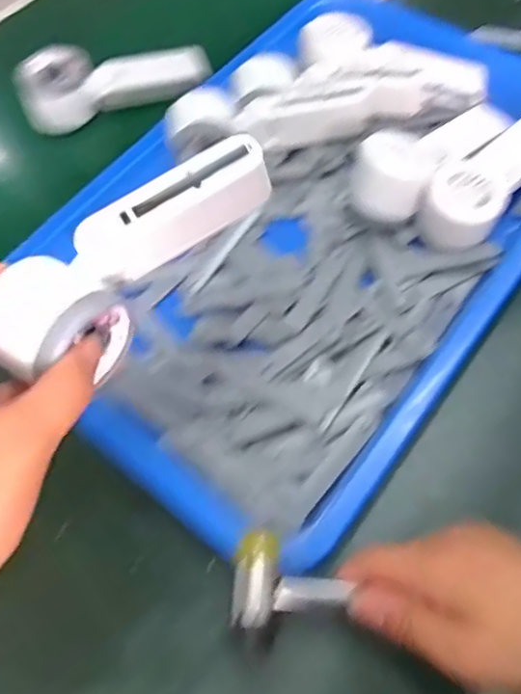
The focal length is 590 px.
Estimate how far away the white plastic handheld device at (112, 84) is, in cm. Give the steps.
Edge pixels: (21, 106), (202, 48)
Actual size ≈ 18.4 cm
Size in the image = sqrt((202 - 21)^2 + (106 - 48)^2) = 190 px
Depth = focal length * actual size / size in the image = 590 * 18.4 / 190 = 57.1 cm
